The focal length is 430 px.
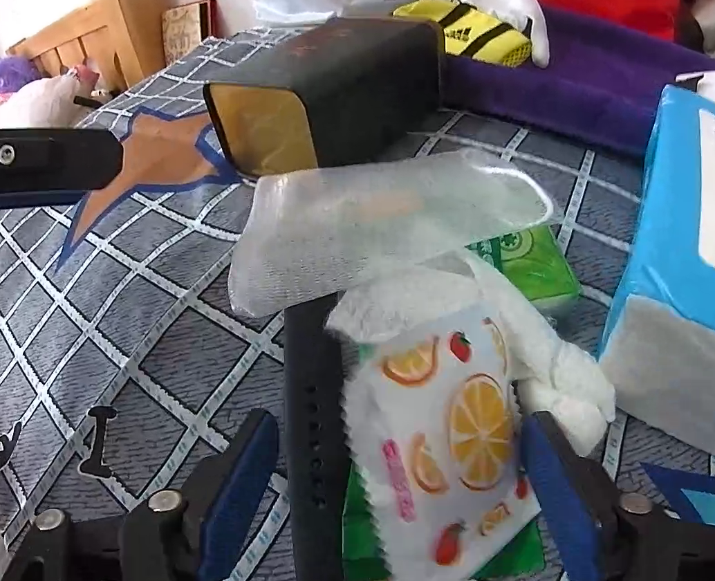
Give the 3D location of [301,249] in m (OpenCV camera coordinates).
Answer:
(-0.018, -0.013, 0.134)

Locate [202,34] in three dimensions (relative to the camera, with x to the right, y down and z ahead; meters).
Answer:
(-0.323, -0.514, 0.708)

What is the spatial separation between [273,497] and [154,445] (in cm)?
5.1

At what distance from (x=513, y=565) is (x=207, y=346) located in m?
0.13

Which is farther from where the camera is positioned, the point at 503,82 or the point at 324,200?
the point at 503,82

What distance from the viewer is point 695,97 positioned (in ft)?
0.47

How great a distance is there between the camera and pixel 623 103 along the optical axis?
0.18 m

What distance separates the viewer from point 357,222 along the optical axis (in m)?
0.14

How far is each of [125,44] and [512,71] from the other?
2.982 ft

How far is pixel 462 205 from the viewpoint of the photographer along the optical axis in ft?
0.45

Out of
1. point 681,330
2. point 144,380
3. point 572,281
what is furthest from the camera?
point 144,380

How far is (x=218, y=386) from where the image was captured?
0.485ft

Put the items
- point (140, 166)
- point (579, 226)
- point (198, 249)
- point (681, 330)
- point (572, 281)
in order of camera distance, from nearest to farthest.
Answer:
point (681, 330) → point (572, 281) → point (579, 226) → point (198, 249) → point (140, 166)

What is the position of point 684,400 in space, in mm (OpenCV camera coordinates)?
(94, 31, 94)

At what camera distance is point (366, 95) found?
19.3 centimetres

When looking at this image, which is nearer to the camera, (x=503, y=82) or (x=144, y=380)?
(x=144, y=380)

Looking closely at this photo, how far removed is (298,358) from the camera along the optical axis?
149 millimetres

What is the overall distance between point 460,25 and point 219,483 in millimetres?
320

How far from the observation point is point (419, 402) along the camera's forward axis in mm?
96

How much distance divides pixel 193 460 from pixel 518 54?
11.41 inches

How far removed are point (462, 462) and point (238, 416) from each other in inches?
3.17

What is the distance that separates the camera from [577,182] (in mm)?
194
